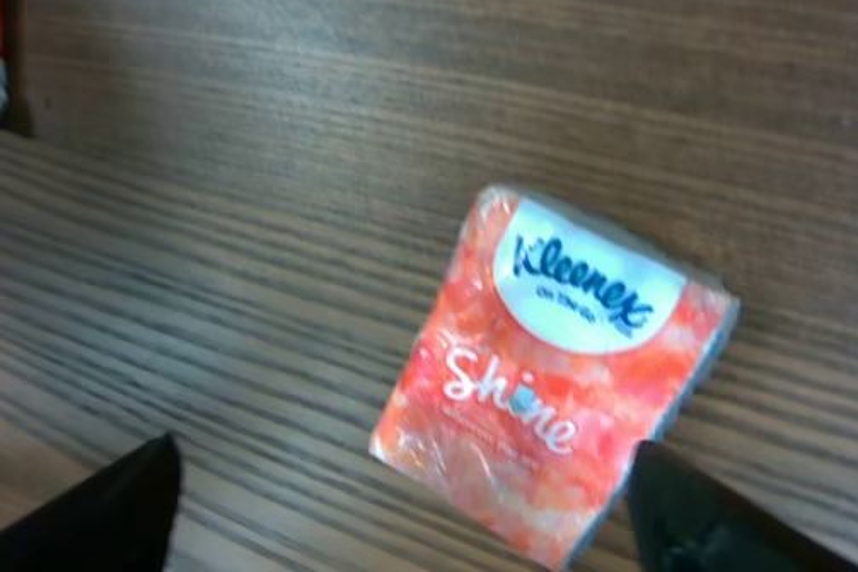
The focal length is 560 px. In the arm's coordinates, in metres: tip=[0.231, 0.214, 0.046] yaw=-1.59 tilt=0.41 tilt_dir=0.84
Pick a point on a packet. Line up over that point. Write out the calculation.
Packet: pixel (573, 335)
Going straight down, the gripper lands at: (450, 394)
Error right in the image: about 0.027 m
Error up in the image: about 0.018 m
Image right, in the arm's axes = (cos(yaw), sin(yaw)) = (cos(-1.59), sin(-1.59)) = (-0.019, -1.000)
Image up, in the arm's axes = (-sin(yaw), cos(yaw)) = (1.000, -0.019)
Move = error right * image right + error up * image up = 0.027 * (-0.019, -1.000) + 0.018 * (1.000, -0.019) = (0.017, -0.027) m
New position = tip + move = (0.231, 0.214) + (0.017, -0.027) = (0.248, 0.187) m
Length of the move = sqrt(0.017^2 + (-0.027)^2) = 0.032 m
Lined up to begin with (within 0.02 m)? 0.032 >= 0.02, so no
